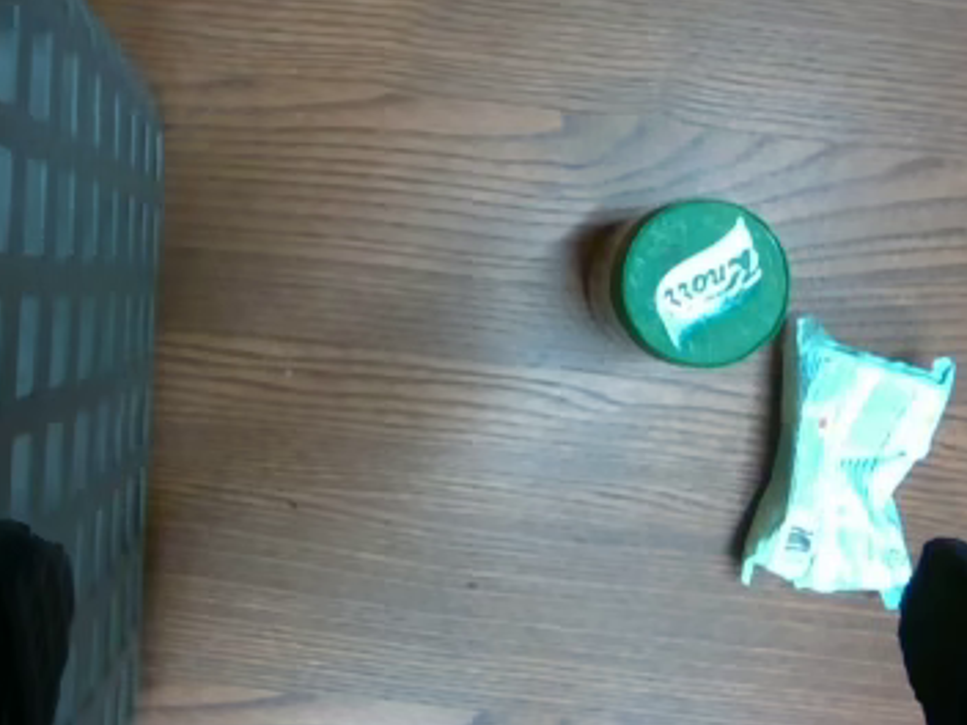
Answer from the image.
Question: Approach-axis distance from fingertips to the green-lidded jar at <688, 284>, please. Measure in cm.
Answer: I'd say 22.7 cm.

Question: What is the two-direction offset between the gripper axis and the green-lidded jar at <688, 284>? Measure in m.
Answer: To center the green-lidded jar at <688, 284> on the tool axis, the gripper moves 0.080 m to the right and 0.083 m down.

